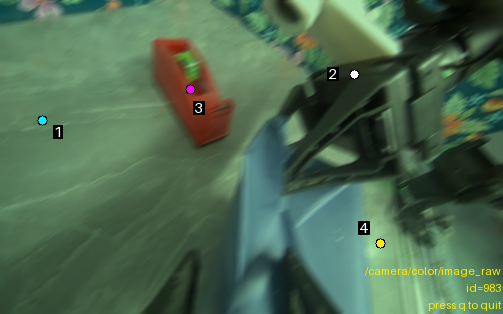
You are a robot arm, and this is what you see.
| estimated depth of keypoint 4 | 0.311 metres |
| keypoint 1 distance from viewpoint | 0.210 metres |
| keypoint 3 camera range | 0.247 metres |
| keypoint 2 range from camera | 0.116 metres |
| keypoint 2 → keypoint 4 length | 0.325 metres |
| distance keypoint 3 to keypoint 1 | 0.178 metres |
